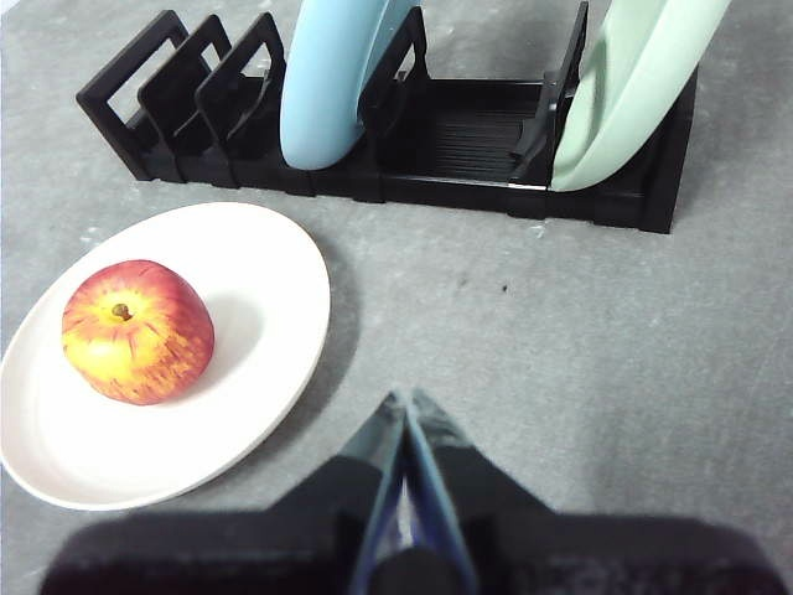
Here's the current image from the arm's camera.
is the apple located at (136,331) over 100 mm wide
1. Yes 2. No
2.
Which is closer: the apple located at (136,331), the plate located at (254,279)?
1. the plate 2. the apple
2.
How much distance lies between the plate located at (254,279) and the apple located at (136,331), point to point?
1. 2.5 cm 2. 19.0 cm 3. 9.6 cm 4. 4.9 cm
3.
